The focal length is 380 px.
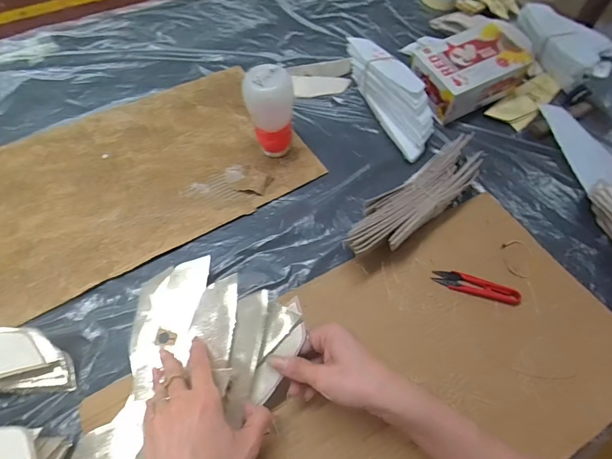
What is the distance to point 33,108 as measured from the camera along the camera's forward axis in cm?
60.9

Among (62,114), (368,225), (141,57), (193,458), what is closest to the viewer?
(193,458)

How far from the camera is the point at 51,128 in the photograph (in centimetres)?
58.0

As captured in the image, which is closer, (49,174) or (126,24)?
(49,174)

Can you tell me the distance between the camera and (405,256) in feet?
1.607

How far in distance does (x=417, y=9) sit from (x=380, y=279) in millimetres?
640

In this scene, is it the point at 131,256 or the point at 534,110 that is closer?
the point at 131,256

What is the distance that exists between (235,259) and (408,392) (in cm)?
25.9

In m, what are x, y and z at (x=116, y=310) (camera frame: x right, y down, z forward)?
(-0.222, 0.095, 0.443)

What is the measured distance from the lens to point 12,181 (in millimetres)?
529

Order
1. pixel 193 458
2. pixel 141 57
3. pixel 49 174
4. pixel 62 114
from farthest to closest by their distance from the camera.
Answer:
1. pixel 141 57
2. pixel 62 114
3. pixel 49 174
4. pixel 193 458

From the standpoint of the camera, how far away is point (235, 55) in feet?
2.292

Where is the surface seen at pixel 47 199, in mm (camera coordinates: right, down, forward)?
(-354, -41, 516)

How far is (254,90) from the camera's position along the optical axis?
0.475 m

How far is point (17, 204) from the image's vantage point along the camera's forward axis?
51.0 cm

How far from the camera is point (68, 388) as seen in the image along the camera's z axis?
40.1 cm

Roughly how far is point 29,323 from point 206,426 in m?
0.269

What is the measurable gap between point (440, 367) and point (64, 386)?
40.7 cm

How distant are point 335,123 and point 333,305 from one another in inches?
12.09

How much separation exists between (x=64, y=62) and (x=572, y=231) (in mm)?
859

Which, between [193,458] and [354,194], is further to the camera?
[354,194]

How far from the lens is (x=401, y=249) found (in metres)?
0.489

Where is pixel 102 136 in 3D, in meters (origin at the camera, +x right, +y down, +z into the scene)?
(-0.309, -0.141, 0.575)
